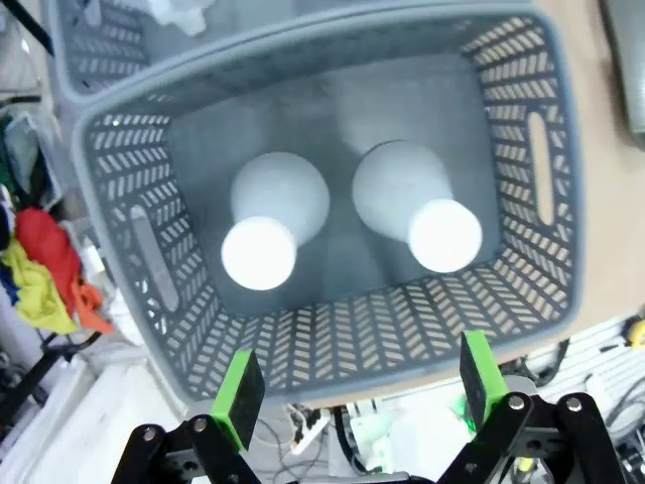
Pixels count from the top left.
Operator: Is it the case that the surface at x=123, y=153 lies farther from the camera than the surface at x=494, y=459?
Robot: yes
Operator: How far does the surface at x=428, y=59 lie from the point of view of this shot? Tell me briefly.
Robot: About 27.7 cm from the camera.
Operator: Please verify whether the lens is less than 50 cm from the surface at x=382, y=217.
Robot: yes
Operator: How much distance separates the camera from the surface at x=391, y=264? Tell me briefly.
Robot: Maybe 34.0 cm.
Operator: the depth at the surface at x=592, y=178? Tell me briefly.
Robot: Roughly 31.4 cm from the viewpoint.
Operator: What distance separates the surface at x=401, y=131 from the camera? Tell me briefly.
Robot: 29.8 cm or so.
